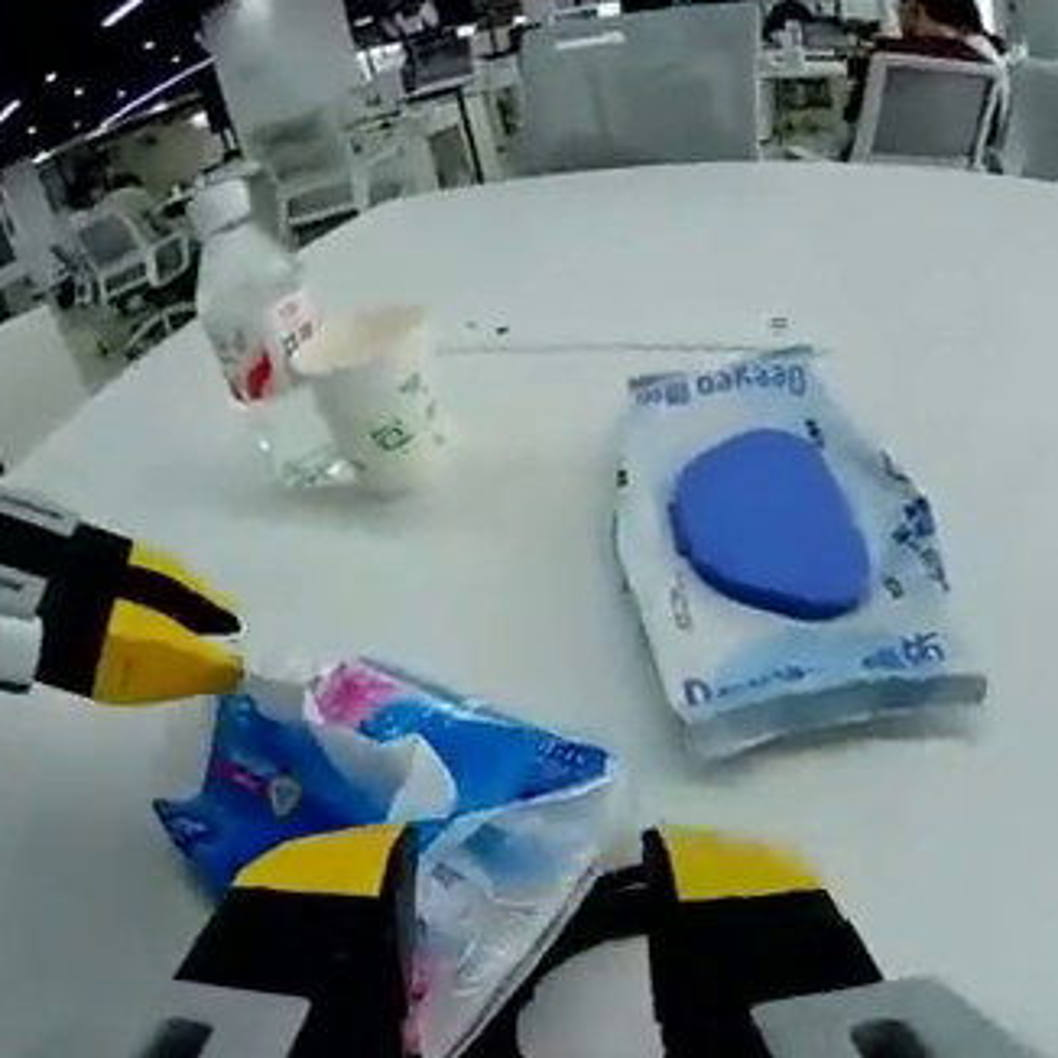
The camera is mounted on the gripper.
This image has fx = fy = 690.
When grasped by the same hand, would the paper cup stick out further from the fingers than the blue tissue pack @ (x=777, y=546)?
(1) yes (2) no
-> (2) no
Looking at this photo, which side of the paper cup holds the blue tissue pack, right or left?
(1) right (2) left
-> (1) right
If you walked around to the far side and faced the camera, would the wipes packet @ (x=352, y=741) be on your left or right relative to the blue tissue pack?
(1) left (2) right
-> (2) right
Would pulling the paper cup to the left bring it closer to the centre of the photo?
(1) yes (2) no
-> (2) no
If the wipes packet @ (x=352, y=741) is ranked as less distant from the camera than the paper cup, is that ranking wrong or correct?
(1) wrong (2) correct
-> (2) correct
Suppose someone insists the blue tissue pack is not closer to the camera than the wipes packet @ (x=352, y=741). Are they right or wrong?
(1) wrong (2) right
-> (2) right
